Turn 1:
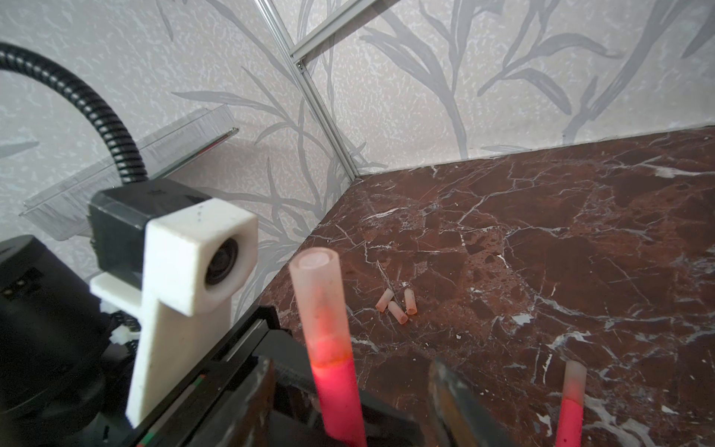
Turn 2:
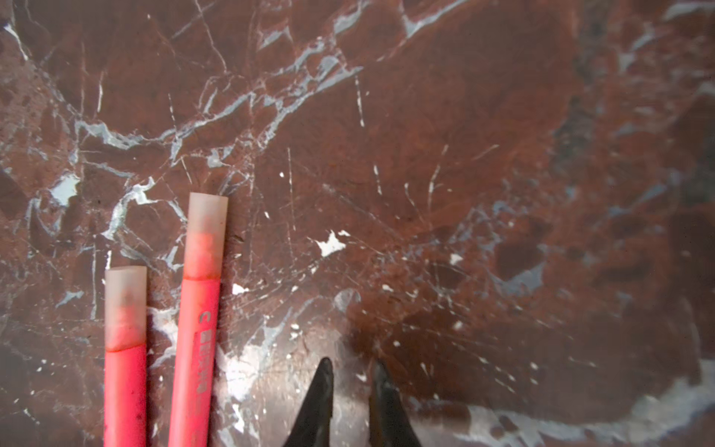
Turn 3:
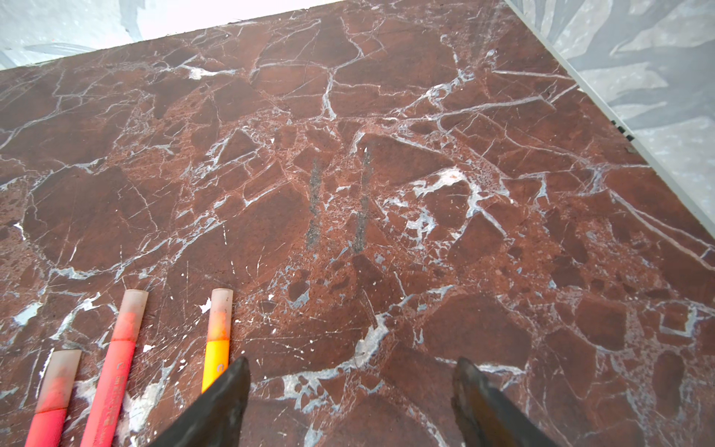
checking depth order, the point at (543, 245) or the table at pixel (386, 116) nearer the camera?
point at (543, 245)

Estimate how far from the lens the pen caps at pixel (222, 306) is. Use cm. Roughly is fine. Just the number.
19

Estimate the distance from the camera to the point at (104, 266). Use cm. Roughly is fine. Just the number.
23

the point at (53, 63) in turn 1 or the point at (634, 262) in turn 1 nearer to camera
point at (53, 63) in turn 1

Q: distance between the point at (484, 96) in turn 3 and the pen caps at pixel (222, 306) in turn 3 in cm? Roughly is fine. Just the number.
33

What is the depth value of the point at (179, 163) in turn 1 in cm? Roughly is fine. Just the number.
48

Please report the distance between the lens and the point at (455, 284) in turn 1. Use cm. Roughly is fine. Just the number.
39

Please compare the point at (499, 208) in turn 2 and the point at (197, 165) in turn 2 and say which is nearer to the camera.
point at (499, 208) in turn 2

